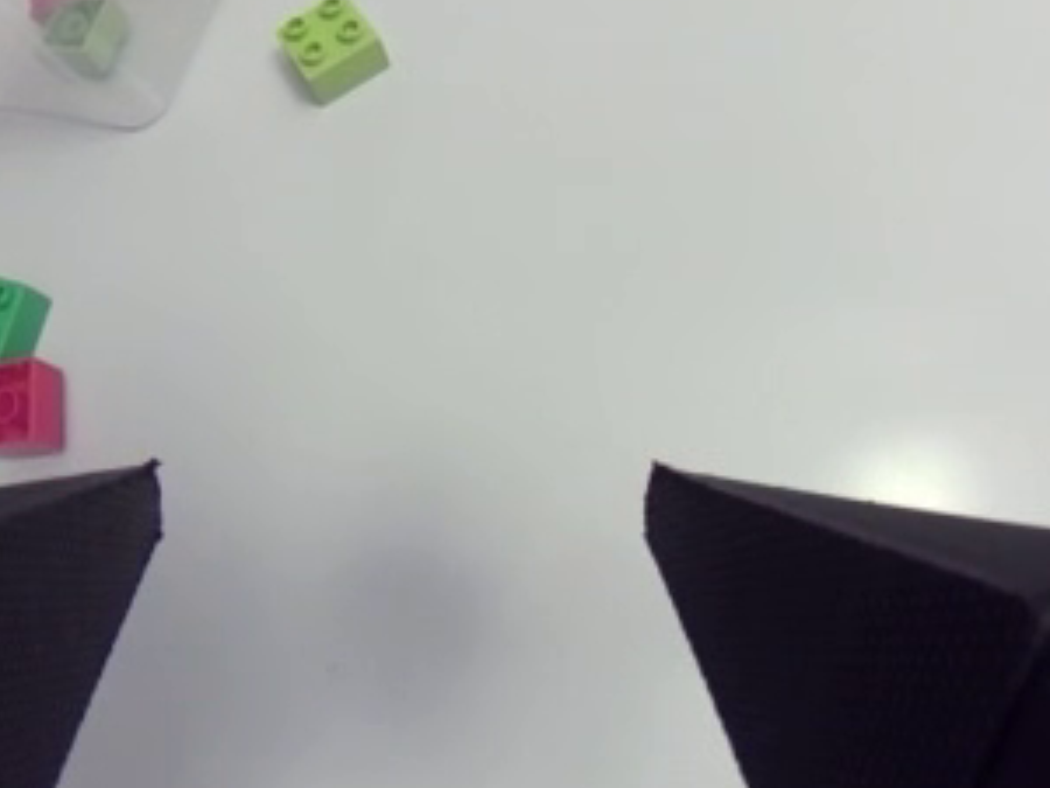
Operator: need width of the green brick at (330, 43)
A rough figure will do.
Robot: Roughly 3 centimeters
